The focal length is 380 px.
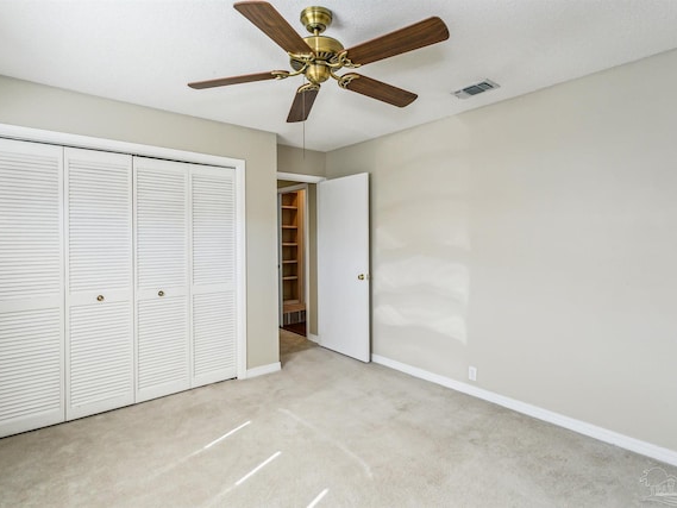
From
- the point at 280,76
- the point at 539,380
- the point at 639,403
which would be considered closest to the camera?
the point at 280,76

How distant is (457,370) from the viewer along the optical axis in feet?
11.2

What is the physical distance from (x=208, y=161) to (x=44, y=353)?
1.98 metres

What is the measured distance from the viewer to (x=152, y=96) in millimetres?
2846

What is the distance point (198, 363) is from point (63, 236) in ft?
5.03

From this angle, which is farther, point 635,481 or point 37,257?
point 37,257

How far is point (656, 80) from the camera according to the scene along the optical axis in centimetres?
236

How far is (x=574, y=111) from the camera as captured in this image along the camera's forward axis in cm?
269

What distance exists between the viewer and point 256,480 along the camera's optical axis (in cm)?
210

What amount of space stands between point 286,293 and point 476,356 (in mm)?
3823

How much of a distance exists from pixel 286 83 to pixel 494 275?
222 centimetres

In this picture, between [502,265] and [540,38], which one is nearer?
[540,38]

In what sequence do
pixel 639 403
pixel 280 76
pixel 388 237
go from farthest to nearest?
pixel 388 237, pixel 639 403, pixel 280 76

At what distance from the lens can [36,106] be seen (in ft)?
8.41

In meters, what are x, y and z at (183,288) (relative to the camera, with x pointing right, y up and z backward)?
(-1.39, -0.31, -3.32)

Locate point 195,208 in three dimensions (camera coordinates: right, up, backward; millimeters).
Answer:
(-1304, 413, -3370)

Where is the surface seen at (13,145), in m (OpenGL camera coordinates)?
(-2.25, 0.75, -2.51)

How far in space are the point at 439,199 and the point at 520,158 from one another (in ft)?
2.54

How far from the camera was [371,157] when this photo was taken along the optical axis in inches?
165

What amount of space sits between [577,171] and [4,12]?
3.50 m

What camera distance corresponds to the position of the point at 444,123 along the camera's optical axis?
11.4ft

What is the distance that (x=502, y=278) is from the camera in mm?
3099

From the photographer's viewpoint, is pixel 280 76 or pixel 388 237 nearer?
pixel 280 76
